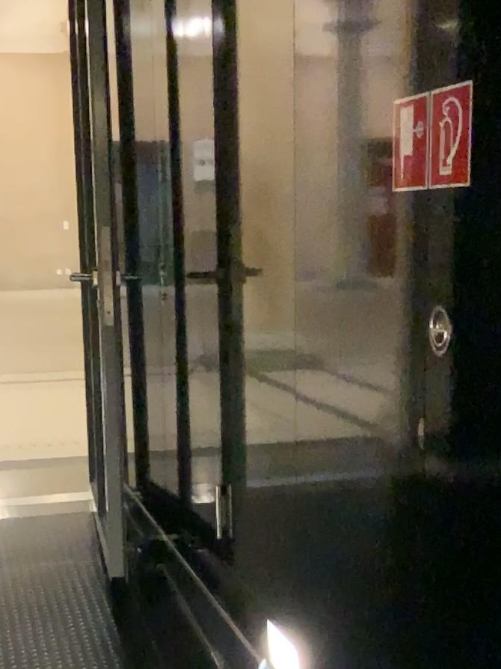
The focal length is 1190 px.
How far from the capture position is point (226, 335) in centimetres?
410

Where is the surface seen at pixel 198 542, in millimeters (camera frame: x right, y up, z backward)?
(-183, -735, -4171)

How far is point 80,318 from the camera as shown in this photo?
15.2 ft

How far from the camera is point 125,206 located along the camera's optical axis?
459 cm

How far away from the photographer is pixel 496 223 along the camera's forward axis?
1.72 meters

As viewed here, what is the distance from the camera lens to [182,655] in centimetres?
368

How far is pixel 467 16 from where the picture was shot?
1.78 metres

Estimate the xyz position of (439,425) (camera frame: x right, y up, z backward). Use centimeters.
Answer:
(30, -15, -193)

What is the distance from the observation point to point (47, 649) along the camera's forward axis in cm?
369

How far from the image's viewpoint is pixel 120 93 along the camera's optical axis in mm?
4570

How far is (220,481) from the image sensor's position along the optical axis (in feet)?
13.7
